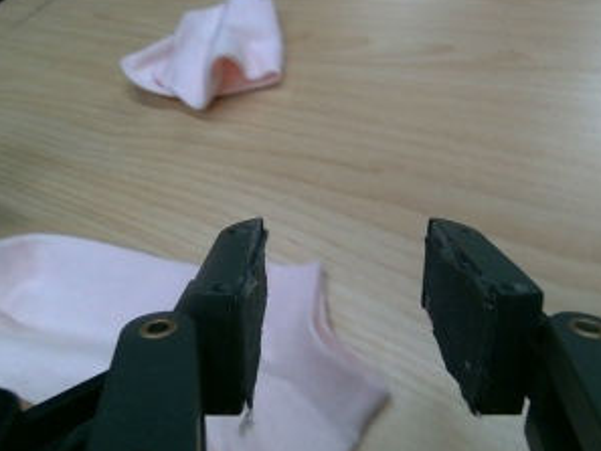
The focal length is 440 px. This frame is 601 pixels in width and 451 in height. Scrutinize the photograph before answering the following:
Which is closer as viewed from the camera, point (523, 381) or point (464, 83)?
point (523, 381)

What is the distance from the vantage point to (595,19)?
225mm

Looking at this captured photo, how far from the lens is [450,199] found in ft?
0.59

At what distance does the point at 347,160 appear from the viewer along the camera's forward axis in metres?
0.21

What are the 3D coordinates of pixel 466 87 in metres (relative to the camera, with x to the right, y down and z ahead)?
(0.083, -0.069, 0.217)

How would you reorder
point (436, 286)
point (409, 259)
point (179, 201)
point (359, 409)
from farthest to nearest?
1. point (179, 201)
2. point (409, 259)
3. point (359, 409)
4. point (436, 286)

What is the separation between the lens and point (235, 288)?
7.4 centimetres

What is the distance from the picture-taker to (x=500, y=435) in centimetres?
12.6

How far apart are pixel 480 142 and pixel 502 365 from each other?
14.3 centimetres

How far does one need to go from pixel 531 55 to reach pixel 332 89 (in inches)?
4.03

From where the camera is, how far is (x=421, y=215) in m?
0.18

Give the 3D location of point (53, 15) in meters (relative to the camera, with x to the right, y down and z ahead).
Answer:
(-0.226, -0.193, 0.407)

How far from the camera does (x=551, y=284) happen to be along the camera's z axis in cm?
14.9

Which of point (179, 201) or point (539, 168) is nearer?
point (539, 168)

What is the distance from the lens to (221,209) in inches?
8.22

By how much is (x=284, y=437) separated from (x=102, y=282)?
0.10 metres

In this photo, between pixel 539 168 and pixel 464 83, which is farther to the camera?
pixel 464 83

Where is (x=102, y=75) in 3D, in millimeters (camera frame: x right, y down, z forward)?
(-141, -107, 316)

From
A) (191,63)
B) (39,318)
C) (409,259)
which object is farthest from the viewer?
(191,63)

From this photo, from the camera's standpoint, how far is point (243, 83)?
0.837ft

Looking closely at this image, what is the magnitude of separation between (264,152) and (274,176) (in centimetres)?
1.9

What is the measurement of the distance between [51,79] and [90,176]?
135mm

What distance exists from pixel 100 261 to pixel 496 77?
207mm
